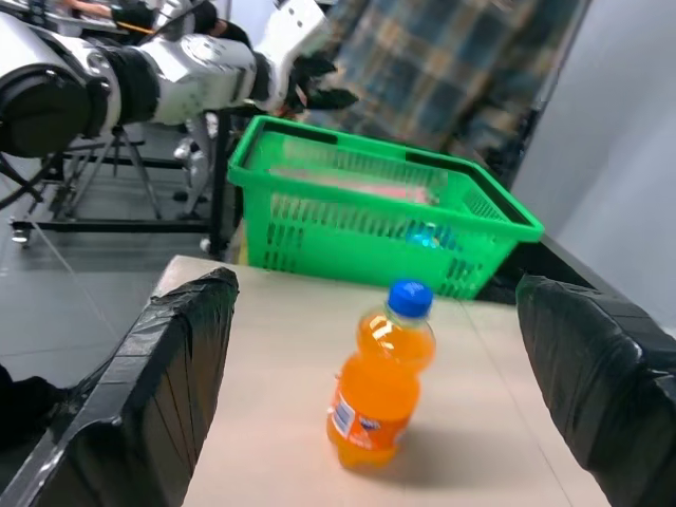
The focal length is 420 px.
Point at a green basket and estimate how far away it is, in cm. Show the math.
Pixel: (311, 226)
Opposite edges: (242, 187), (514, 246)
Apparent size = √((514 − 242)² + (246 − 187)²) = 278 px
Physical size ≈ 36.1 cm
Depth = focal length × physical size / apparent size = 420 × 36.1 / 278 = 54.5 cm
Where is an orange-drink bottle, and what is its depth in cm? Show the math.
Pixel: (376, 396)
Opposite edges: (346, 361), (420, 389)
Apparent size = √((420 − 346)² + (389 − 361)²) = 79 px
Physical size ≈ 5.6 cm
Depth = focal length × physical size / apparent size = 420 × 5.6 / 79 = 29.8 cm
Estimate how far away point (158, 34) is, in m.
0.360
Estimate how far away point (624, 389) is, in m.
0.064
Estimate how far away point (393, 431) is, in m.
0.305
